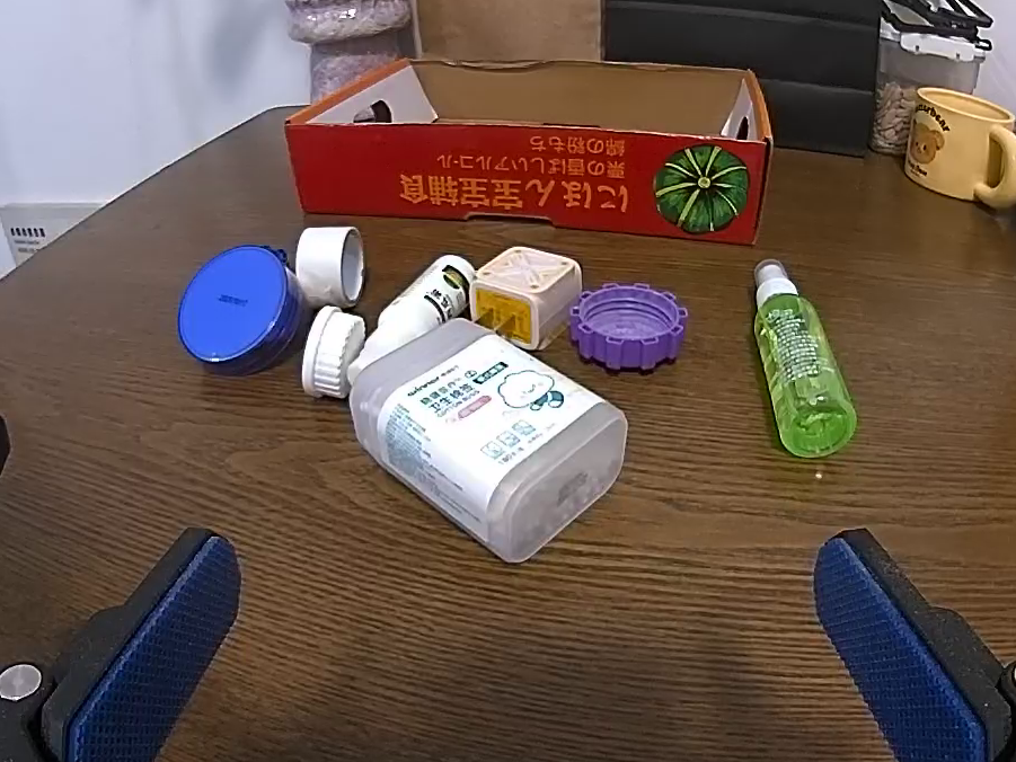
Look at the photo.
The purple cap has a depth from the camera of 31.5 cm.
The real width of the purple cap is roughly 5.2 cm.
